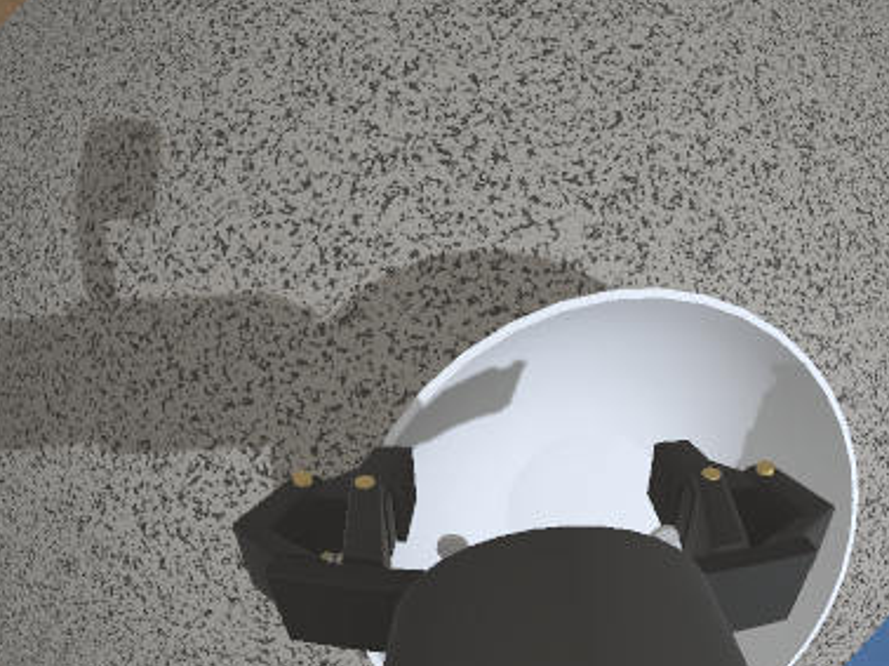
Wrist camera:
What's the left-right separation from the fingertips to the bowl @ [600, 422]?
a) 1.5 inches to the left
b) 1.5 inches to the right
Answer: b) 1.5 inches to the right
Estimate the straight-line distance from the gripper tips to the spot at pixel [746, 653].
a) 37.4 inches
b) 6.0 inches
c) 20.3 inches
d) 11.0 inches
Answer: b) 6.0 inches
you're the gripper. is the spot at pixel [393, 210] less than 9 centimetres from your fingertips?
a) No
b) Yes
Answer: a) No
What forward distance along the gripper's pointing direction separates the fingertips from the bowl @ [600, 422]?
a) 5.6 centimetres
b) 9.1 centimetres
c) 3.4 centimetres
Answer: b) 9.1 centimetres
